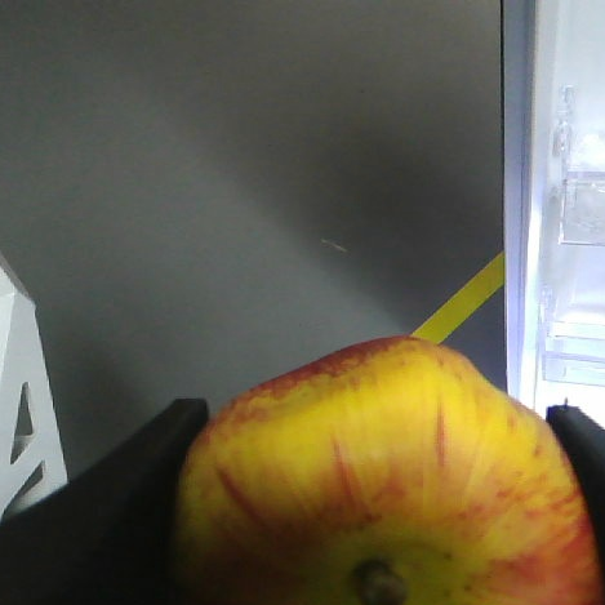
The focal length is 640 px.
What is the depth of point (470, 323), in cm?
120.7
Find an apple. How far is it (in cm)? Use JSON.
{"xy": [374, 483], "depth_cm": 8.8}
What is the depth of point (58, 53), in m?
1.906
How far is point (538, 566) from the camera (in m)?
0.089
